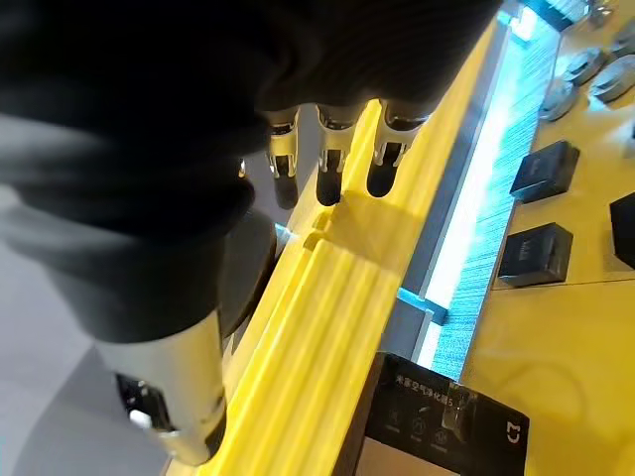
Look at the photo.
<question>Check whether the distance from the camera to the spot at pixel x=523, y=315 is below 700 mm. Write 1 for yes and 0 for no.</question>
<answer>1</answer>
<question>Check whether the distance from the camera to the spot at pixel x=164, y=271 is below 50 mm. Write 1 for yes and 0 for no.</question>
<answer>0</answer>
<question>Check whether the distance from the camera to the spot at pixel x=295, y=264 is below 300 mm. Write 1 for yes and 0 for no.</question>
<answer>1</answer>
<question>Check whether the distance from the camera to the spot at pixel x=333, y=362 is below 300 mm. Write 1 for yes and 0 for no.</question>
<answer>1</answer>
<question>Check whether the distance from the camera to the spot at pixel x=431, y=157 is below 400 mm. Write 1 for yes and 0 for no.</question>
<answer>1</answer>
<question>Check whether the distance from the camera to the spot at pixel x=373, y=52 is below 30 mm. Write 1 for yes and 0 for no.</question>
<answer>0</answer>
